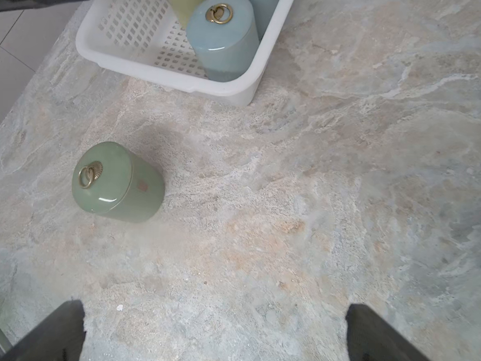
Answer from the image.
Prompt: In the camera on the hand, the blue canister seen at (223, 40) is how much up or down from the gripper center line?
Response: 2.3 inches up

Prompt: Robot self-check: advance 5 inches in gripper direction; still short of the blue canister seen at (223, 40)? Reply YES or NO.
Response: YES

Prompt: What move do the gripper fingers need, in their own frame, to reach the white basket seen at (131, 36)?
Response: 5.4 inches to the left / 2.0 inches up / 16.2 inches forward

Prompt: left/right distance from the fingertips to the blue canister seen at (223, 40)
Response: 0.3 inches to the right

